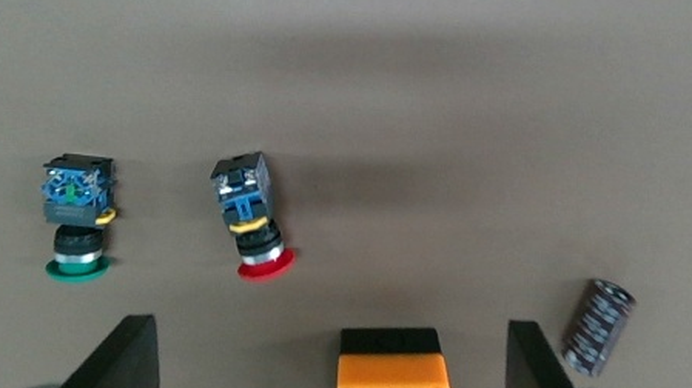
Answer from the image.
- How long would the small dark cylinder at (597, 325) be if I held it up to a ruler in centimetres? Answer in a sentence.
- Measured along its longest side, the small dark cylinder at (597, 325) is about 6.7 centimeters.
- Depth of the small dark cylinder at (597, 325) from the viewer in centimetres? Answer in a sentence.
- From where the picture was taken, the small dark cylinder at (597, 325) is about 41.2 centimeters away.
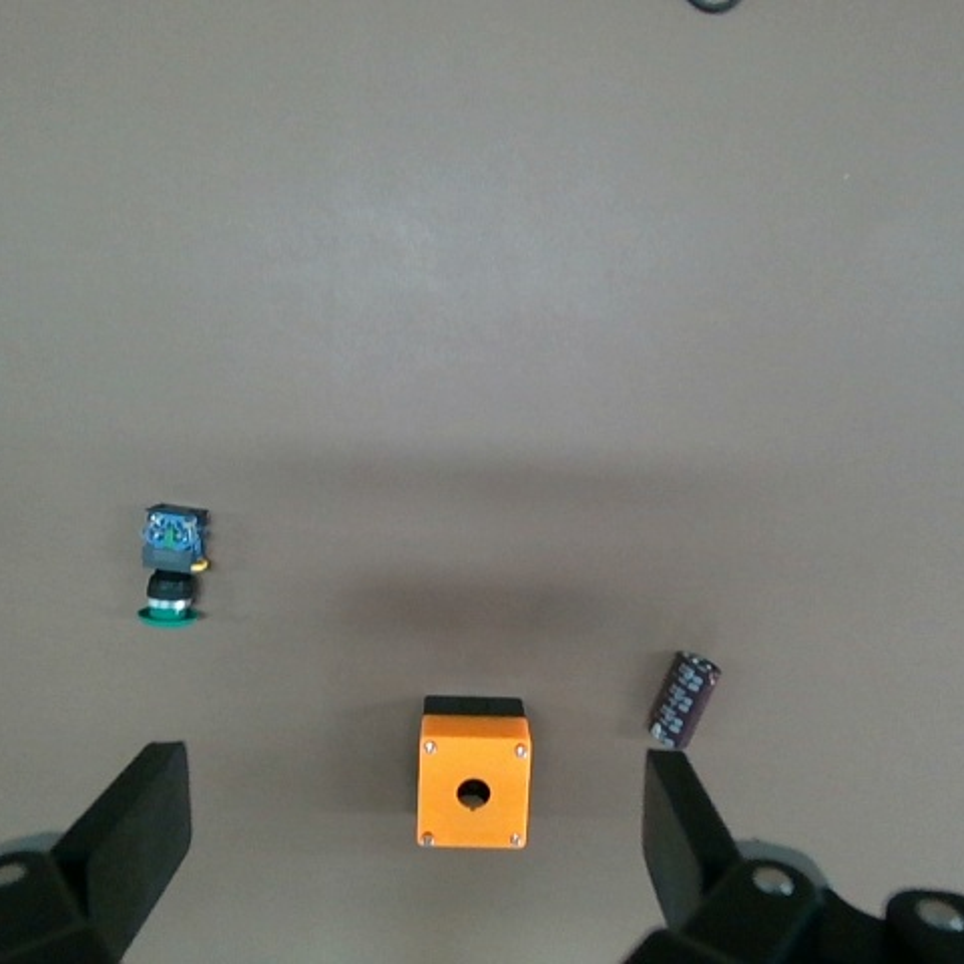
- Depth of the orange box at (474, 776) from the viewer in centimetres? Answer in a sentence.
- From where the picture was taken, the orange box at (474, 776) is about 50.0 centimeters away.
